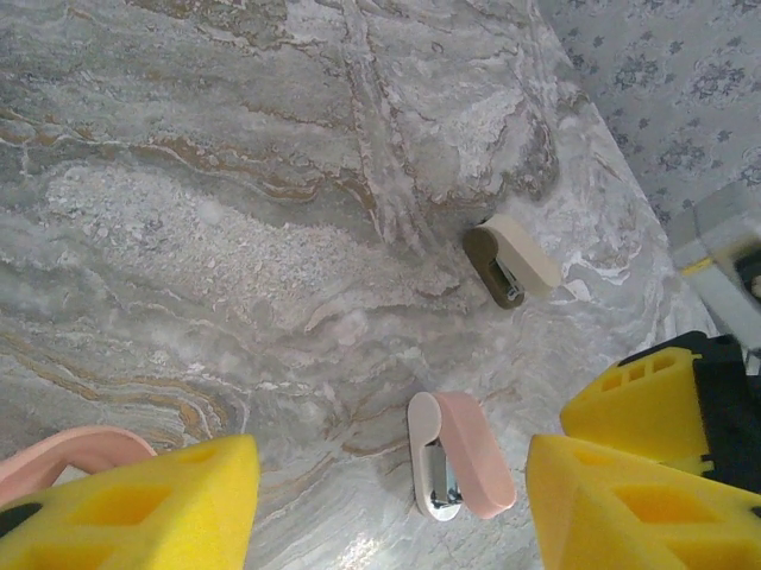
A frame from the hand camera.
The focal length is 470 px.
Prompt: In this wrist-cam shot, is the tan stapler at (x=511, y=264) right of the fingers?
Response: Yes.

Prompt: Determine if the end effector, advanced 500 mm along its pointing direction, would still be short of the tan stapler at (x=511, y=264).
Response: No.

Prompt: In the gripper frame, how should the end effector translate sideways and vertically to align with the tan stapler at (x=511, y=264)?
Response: Right: 79 mm, down: 49 mm.

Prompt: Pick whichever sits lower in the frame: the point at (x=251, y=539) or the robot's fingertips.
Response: The point at (x=251, y=539).

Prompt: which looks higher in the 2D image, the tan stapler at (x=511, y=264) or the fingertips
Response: The tan stapler at (x=511, y=264).

